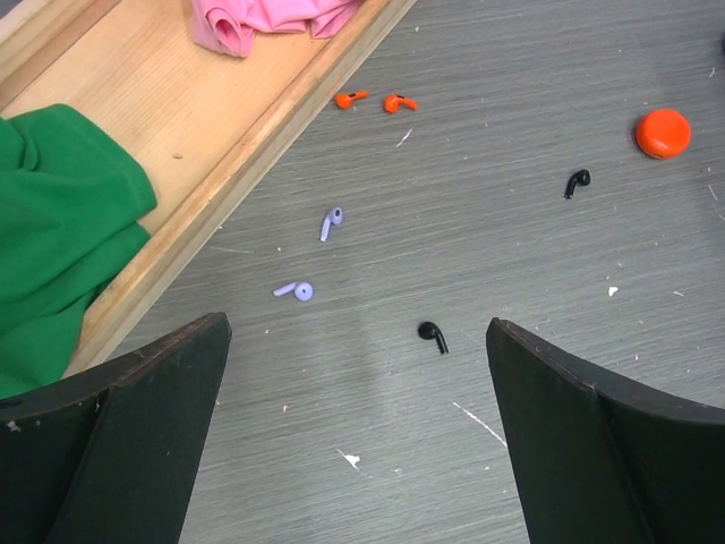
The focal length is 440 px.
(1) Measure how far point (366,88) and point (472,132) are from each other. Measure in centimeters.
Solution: 11.1
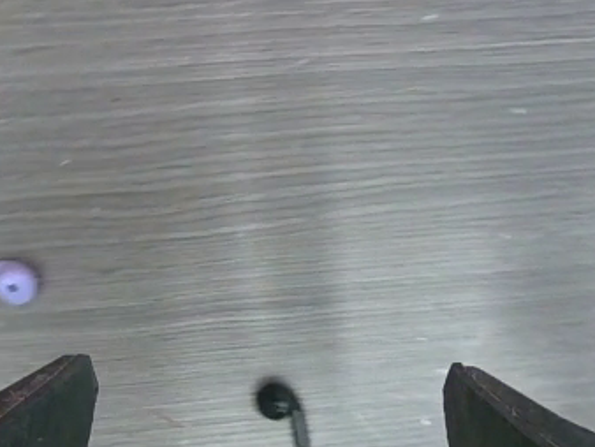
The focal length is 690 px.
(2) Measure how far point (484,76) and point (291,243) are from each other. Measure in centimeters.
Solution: 10.7
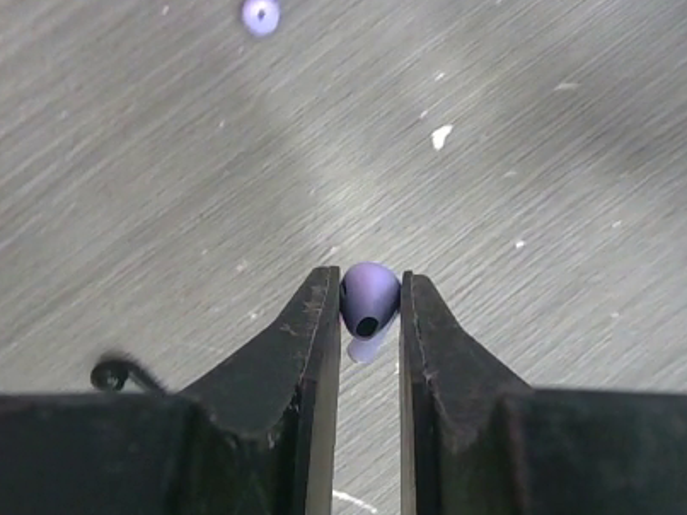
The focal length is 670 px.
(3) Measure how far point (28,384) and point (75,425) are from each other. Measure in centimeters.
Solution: 29.3
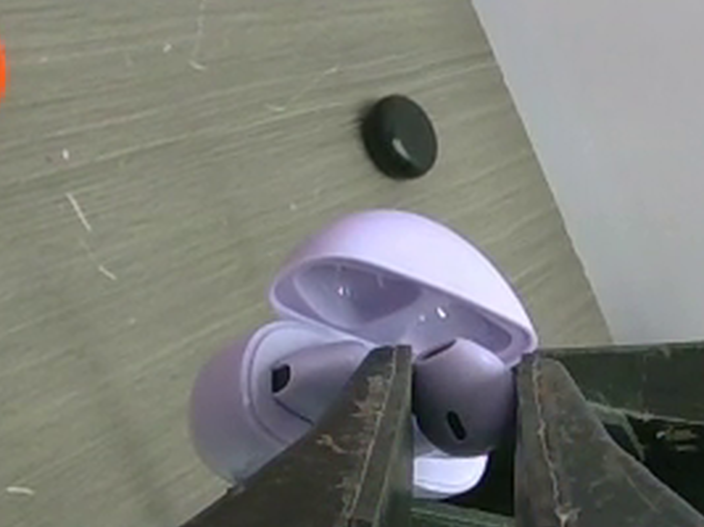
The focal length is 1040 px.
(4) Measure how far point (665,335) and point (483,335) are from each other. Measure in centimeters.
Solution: 62.7
